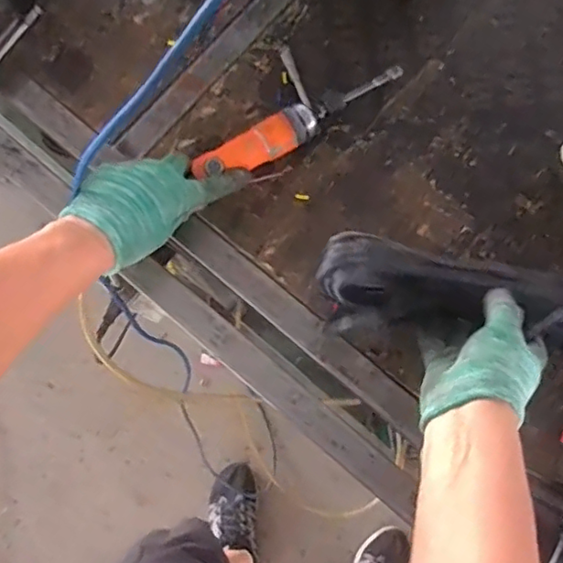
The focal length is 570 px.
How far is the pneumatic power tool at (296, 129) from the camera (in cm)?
62.6
